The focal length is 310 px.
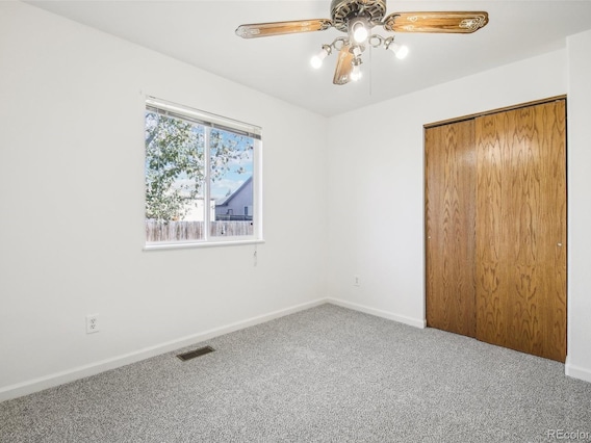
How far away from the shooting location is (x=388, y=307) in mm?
3609

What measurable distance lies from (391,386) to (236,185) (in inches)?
88.3

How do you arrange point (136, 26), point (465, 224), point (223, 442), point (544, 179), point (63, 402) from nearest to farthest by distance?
1. point (223, 442)
2. point (63, 402)
3. point (136, 26)
4. point (544, 179)
5. point (465, 224)

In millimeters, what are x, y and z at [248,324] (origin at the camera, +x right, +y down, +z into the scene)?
(-492, 1065, 3219)

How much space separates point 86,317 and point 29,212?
2.64ft

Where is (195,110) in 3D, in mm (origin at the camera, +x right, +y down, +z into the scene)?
(-911, -1001, 2806)

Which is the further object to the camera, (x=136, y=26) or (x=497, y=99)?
(x=497, y=99)

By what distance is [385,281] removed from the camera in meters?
3.64

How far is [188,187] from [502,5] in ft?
8.67

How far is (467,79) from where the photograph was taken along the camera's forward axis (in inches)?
120

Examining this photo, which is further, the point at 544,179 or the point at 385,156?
the point at 385,156

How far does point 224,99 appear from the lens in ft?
9.92

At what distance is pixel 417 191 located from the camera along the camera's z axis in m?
3.38

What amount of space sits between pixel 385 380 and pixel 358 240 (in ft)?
6.22

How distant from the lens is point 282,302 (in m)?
3.62

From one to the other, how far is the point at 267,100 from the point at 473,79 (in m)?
2.01

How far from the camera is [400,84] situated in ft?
10.5

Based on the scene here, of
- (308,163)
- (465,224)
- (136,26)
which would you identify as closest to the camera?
(136,26)

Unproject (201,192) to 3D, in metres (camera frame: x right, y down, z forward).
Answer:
(-0.90, -0.27, 2.95)

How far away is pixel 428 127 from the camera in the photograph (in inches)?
132

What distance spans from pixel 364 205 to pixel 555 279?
1865mm

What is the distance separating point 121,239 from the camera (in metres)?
2.34

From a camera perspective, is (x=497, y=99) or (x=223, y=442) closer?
(x=223, y=442)
